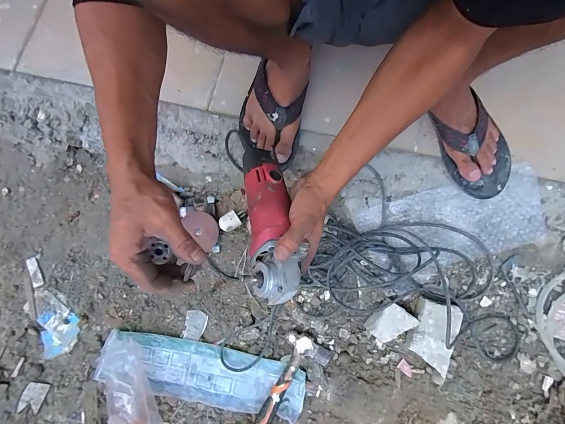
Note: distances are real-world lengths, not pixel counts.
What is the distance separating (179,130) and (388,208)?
0.450 m

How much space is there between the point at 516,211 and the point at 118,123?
67.3 centimetres

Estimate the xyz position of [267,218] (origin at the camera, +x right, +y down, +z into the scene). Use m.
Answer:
(-0.019, 0.008, 0.411)

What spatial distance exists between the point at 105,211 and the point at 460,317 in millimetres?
784

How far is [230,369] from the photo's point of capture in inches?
25.24

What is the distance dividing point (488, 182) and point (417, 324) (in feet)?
0.953

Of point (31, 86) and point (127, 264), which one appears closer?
point (127, 264)

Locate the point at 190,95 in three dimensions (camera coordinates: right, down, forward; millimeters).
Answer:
(-179, -227, 614)

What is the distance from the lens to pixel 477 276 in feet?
2.040

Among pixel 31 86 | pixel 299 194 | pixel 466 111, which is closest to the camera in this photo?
pixel 299 194

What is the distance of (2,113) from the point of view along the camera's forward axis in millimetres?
678

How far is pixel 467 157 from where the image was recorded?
1.717 feet

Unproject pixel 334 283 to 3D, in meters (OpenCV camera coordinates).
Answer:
(0.110, 0.151, 0.660)

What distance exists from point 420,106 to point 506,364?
1.857 ft

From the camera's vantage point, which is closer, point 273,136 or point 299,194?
point 299,194

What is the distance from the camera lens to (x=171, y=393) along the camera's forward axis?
2.156 feet

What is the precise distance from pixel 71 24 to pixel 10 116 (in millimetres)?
235

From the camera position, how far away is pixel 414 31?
0.369 meters

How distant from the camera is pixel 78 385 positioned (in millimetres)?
672

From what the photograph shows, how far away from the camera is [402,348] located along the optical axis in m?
0.639

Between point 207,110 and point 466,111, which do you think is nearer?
point 466,111

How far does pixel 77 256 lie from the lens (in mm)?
724

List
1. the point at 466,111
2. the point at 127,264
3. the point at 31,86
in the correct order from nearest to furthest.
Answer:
the point at 127,264 → the point at 466,111 → the point at 31,86
